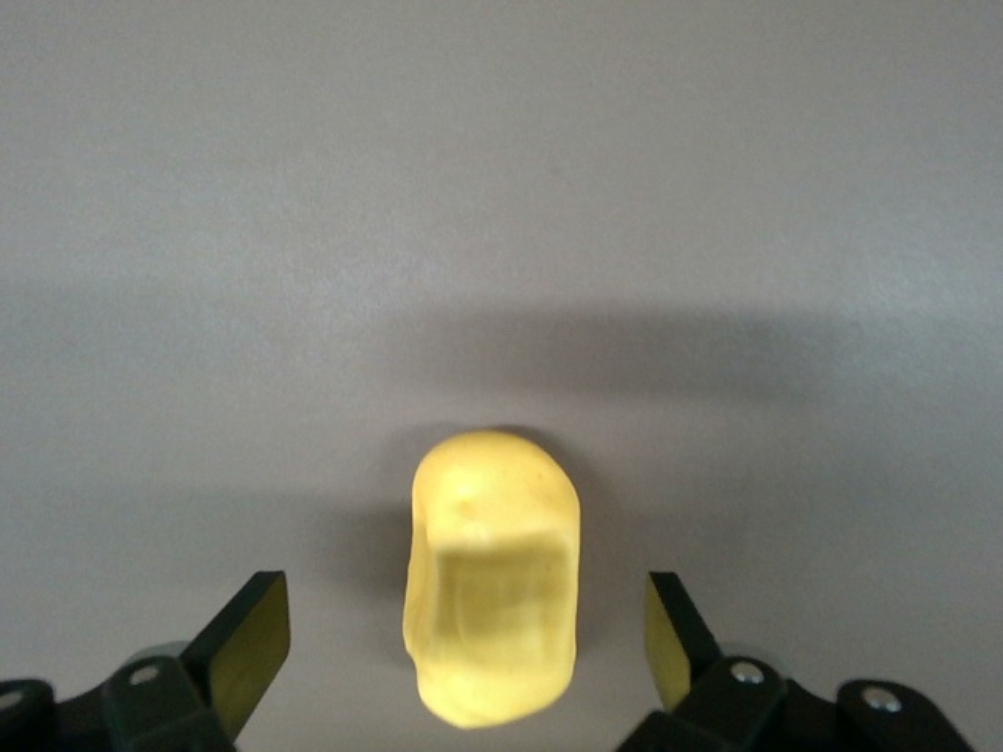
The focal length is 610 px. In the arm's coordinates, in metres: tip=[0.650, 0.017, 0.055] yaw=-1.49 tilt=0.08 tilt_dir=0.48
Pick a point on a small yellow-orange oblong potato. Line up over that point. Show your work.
Small yellow-orange oblong potato: at (492, 571)
Where the gripper would land: (470, 601)
Error right in the image ≈ 0.007 m
Error up in the image ≈ 0.009 m
Image right, in the arm's axes = (cos(yaw), sin(yaw)) = (cos(-1.49), sin(-1.49)) = (0.081, -0.997)
Image up, in the arm's axes = (-sin(yaw), cos(yaw)) = (0.997, 0.081)
Move = error right × image right + error up × image up = 0.007 × (0.081, -0.997) + 0.009 × (0.997, 0.081) = (0.010, -0.006) m
New position = tip + move = (0.650, 0.017) + (0.010, -0.006) = (0.660, 0.011) m
Length of the move = √(0.010² + (-0.006)²) = 0.012 m
Already lined up (within 0.02 m)? 0.012 < 0.02, so yes
